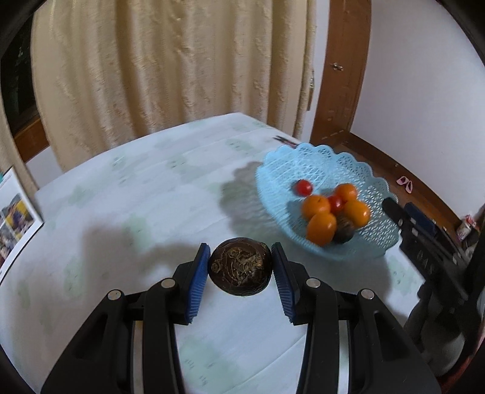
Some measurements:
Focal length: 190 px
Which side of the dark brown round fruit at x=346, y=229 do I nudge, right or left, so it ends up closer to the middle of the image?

right

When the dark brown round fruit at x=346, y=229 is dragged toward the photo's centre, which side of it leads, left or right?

left

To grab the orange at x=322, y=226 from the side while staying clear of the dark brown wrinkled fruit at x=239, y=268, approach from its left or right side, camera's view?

right

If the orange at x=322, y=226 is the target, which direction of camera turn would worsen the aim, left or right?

left

